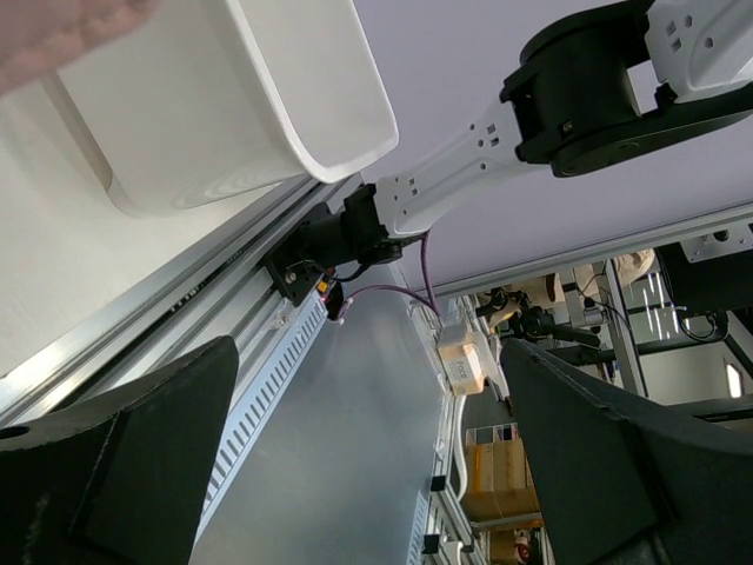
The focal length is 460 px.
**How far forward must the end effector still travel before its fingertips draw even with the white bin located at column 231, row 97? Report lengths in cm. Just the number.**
17.1

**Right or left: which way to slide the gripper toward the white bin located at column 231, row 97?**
left

